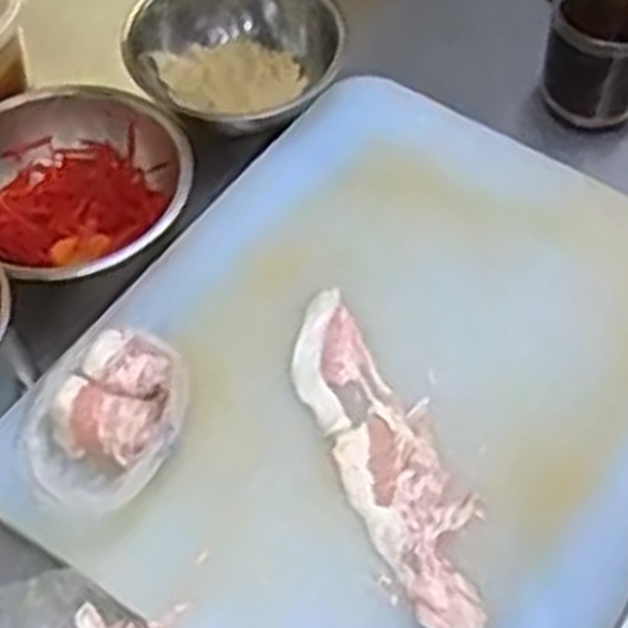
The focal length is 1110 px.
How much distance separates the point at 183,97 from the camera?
0.808m

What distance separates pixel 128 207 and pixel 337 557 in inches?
11.01

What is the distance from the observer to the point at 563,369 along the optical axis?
649 mm

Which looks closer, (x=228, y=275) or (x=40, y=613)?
(x=40, y=613)

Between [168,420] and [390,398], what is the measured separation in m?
0.129

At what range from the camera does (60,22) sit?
925 mm

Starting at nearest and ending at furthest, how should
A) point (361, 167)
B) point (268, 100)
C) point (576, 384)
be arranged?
point (576, 384) → point (361, 167) → point (268, 100)

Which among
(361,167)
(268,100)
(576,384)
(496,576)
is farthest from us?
(268,100)

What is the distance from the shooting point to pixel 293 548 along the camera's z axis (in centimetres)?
59.7

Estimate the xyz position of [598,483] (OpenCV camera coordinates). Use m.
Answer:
(0.158, 0.094, 0.610)

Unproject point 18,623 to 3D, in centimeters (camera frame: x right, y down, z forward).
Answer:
(-15.3, 16.1, 59.4)

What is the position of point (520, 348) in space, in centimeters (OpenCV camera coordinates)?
(12.3, 2.1, 65.6)

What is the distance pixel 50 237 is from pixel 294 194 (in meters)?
0.159

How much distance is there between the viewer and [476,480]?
0.613 m

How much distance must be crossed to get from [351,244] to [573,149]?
21.5cm

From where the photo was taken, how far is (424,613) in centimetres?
56.9

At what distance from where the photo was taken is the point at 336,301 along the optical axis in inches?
26.76

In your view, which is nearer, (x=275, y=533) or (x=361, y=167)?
(x=275, y=533)

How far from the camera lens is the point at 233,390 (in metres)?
0.640

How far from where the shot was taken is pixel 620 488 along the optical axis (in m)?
0.607

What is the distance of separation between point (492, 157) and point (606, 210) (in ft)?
0.275

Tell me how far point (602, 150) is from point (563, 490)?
0.302m

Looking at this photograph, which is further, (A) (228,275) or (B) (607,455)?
(A) (228,275)
